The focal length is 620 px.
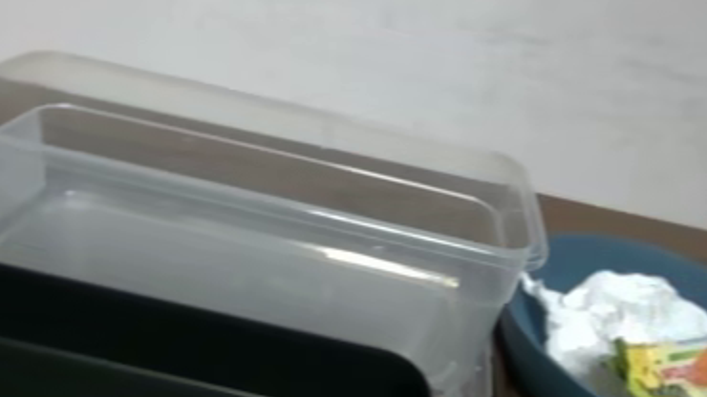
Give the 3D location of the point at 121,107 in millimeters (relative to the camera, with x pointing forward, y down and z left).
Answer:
(424, -60, 156)

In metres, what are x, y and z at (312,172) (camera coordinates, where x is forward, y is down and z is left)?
(0.443, -0.017, 0.029)

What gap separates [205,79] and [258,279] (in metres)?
0.350

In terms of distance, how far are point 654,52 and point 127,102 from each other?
0.452m

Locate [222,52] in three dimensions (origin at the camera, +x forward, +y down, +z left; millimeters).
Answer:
(601, -137, 124)

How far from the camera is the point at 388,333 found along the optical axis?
0.321m

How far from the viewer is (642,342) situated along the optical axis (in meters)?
0.372

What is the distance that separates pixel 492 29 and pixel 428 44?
5.7cm

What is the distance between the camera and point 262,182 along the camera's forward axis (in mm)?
453

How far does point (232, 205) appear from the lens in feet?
0.947

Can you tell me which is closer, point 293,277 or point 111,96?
point 293,277

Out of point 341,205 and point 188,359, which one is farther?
point 341,205

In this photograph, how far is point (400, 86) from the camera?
1.971ft

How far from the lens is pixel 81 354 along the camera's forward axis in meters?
0.316

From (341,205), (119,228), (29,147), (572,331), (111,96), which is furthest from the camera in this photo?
(341,205)

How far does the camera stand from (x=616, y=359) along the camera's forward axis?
13.60 inches

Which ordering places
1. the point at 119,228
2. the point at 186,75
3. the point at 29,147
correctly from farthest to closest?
the point at 186,75
the point at 119,228
the point at 29,147

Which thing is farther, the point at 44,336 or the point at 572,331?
the point at 572,331

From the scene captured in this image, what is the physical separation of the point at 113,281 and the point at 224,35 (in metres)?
0.330

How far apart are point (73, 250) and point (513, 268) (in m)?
0.223

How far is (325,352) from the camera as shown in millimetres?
303

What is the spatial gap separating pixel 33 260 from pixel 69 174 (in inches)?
2.58

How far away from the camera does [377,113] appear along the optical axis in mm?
614
